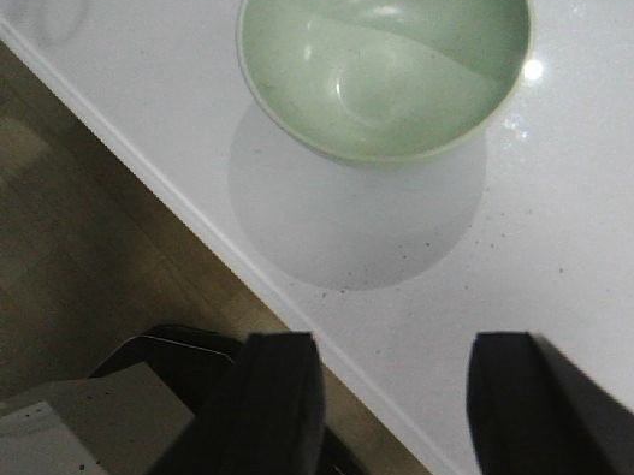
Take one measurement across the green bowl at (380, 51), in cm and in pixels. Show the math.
Real size ~ 12.6 cm
Opposite edges: (238, 53), (526, 53)
Size in the image = 526 - 238 = 288 px
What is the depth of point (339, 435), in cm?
100.6
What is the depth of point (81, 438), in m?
0.658
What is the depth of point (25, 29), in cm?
34.8
